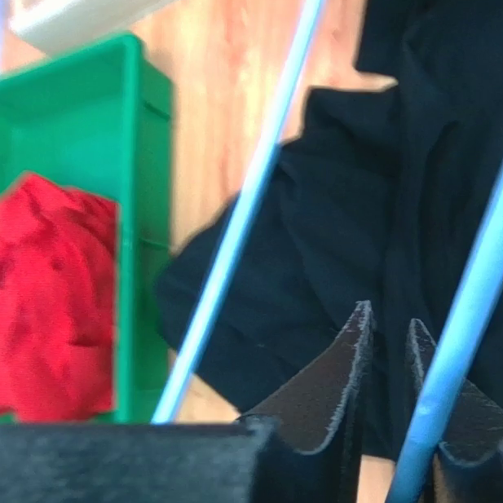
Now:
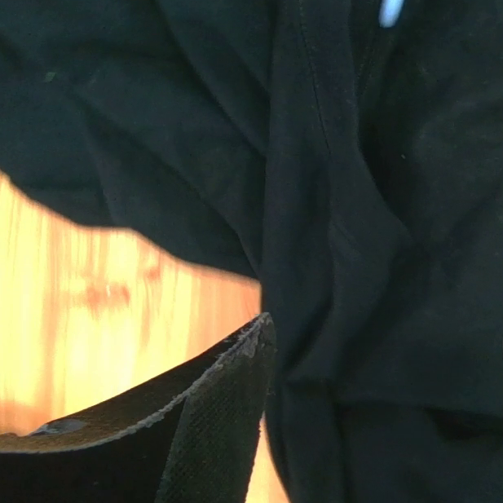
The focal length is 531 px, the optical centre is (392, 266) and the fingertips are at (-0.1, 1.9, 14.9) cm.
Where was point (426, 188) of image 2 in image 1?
[492, 387]
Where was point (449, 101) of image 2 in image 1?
[498, 327]
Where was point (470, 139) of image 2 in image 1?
out of view
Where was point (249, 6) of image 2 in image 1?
[366, 290]
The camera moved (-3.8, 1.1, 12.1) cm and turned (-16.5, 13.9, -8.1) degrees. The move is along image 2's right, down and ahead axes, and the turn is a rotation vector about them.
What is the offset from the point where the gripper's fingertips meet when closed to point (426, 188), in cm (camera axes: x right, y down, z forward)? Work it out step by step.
Same point in image 1: (492, 387)
Lens distortion: small
With the camera's turn undone = (492, 387) rotated by (16.5, -13.9, 8.1) degrees = (354, 235)
Disparity in x = 354 − 426 = -72 px
Pixels from centre = 354 − 392 = -38 px
Depth = (focal length × move right − pixels from centre × move ahead) ÷ disparity = (531 × (-3.8) − (-38) × 12.1) ÷ (-72) = (-2017.8 − (-459.8)) ÷ (-72) = -1558 ÷ (-72) = 21.6 cm
Right of the camera = (x − centre x) × depth ÷ focal length = (426 − 392) × 21.6 ÷ 531 = 1.4 cm
Down from the camera = (y − centre y) × depth ÷ focal length = (188 − 266) × 21.6 ÷ 531 = -3.2 cm
From the fingertips = (right, down, depth) − fingertips = (1.4, -3.2, 21.6) − (-0.1, 1.9, 14.9) = (1.5, -5.1, 6.7) cm
Would closing now pinch that exact spot? no
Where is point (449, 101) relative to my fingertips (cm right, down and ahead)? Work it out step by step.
Same point in image 1: (498, 327)
Lens distortion: small
With the camera's turn undone = (498, 327) rotated by (16.5, -13.9, 8.1) degrees = (369, 178)
Disparity in x = 369 − 449 = -80 px
Pixels from centre = 369 − 392 = -23 px
Depth = (focal length × move right − pixels from centre × move ahead) ÷ disparity = (531 × (-3.8) − (-23) × 12.1) ÷ (-80) = (-2017.8 − (-278.3)) ÷ (-80) = -1739.5 ÷ (-80) = 21.7 cm
Right of the camera = (x − centre x) × depth ÷ focal length = (449 − 392) × 21.7 ÷ 531 = 2.3 cm
Down from the camera = (y − centre y) × depth ÷ focal length = (101 − 266) × 21.7 ÷ 531 = -6.7 cm
From the fingertips = (right, down, depth) − fingertips = (2.3, -6.7, 21.7) − (-0.1, 1.9, 14.9) = (2.4, -8.6, 6.8) cm
Would closing now pinch that exact spot? no
